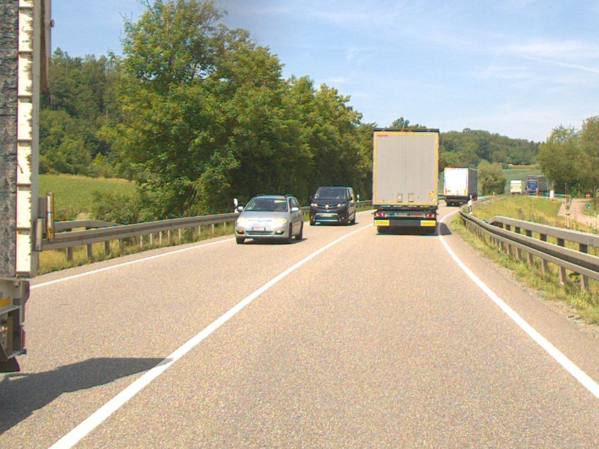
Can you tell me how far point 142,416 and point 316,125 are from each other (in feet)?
212

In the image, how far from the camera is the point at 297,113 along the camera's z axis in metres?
63.6

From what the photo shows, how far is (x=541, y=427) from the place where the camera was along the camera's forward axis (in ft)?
21.1

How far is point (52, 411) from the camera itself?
273 inches

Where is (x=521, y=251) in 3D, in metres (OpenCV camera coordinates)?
(5.43, 0.64, 22.63)

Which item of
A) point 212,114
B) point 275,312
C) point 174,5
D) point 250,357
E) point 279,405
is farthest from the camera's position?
point 174,5

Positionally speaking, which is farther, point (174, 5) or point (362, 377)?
point (174, 5)

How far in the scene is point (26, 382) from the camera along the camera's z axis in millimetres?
7025

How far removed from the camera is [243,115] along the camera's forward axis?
52787 mm

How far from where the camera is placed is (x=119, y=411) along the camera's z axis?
693 cm

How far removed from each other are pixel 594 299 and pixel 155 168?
46064 millimetres

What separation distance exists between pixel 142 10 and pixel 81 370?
4885 cm

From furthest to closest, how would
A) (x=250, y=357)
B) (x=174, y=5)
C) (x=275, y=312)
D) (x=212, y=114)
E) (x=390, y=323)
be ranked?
(x=174, y=5)
(x=212, y=114)
(x=275, y=312)
(x=390, y=323)
(x=250, y=357)

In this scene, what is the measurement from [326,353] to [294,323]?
223 centimetres

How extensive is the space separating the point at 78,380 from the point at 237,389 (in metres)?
1.41

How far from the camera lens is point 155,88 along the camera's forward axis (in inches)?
2237

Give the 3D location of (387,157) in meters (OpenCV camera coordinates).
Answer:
(3.34, -2.42, 35.37)

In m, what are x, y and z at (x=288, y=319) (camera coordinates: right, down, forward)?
(-0.13, 1.13, 11.82)

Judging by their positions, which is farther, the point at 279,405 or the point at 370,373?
the point at 370,373

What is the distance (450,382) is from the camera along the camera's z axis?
25.7 ft

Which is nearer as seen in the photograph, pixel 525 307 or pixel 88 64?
pixel 88 64

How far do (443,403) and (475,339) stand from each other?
10.7 feet

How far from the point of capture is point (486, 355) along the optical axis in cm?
919
